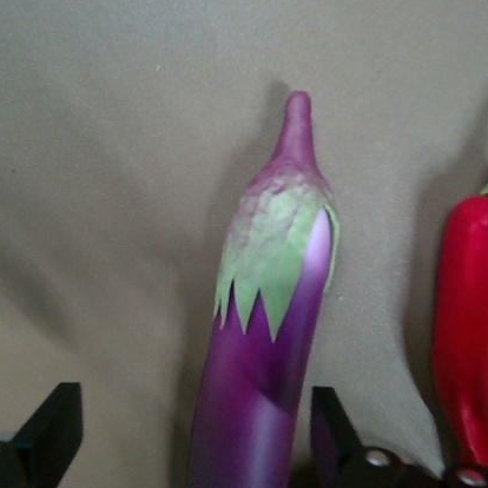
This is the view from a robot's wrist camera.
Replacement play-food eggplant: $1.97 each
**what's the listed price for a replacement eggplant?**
$1.97 each

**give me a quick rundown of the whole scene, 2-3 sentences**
A purple eggplant with a green cap lies on a plain grey-beige surface, its stem pointing toward the top of the frame. A shiny red item that looks like a pepper is partly cut off at the right edge. Black gripper fingers show at the bottom, on either side of the eggplant.

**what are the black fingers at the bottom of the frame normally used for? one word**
Gripping

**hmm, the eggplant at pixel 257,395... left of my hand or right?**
right

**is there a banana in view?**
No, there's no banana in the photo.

